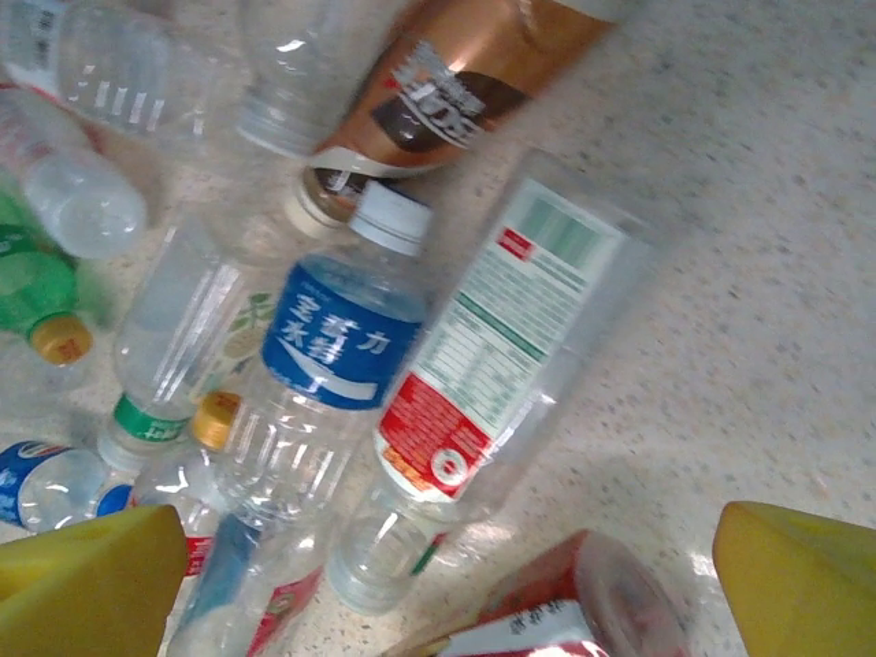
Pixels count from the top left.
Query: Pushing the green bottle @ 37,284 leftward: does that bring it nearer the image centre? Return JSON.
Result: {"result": "no"}
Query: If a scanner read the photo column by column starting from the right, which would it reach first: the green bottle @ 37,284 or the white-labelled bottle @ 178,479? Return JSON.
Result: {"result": "the white-labelled bottle"}
